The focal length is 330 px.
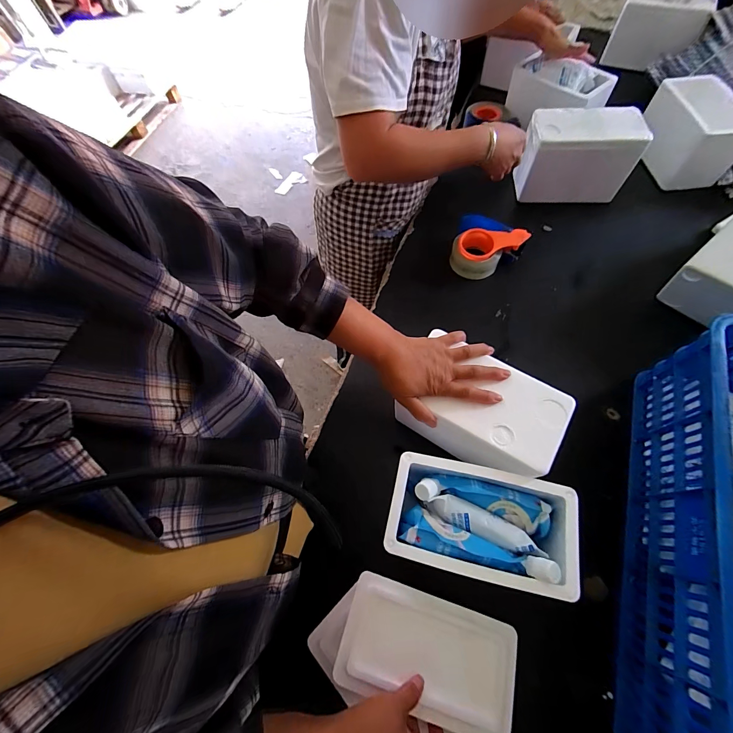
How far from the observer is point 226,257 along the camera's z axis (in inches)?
11.86

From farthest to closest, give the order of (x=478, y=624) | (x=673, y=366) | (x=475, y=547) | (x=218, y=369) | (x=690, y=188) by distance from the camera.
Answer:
(x=690, y=188) > (x=673, y=366) > (x=478, y=624) > (x=475, y=547) > (x=218, y=369)

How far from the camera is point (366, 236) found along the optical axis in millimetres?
818

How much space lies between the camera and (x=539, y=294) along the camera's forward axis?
0.72m

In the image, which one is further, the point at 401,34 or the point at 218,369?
the point at 401,34

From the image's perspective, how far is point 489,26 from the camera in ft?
2.18

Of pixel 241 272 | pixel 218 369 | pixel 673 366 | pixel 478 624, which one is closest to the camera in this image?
pixel 218 369

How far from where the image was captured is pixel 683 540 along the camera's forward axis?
0.42 metres

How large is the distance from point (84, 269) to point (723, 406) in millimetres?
643

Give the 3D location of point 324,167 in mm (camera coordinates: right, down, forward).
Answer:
(-92, -431, 726)

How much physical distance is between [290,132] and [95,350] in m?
2.80

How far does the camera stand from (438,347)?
0.47 meters

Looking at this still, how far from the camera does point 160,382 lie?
0.20 meters

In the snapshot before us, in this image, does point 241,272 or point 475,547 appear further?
point 475,547

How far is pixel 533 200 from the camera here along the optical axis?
82.6 cm

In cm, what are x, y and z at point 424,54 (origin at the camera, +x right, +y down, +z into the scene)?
(9.4, -50.9, 54.5)

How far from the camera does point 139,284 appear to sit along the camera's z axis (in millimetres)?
204

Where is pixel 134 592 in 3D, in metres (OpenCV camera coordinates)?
(-0.127, 0.124, 0.183)

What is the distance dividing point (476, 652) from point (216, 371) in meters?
0.48

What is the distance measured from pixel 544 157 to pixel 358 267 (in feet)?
1.58

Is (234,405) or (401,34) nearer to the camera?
(234,405)

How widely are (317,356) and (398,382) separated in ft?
3.88

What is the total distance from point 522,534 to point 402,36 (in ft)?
2.30
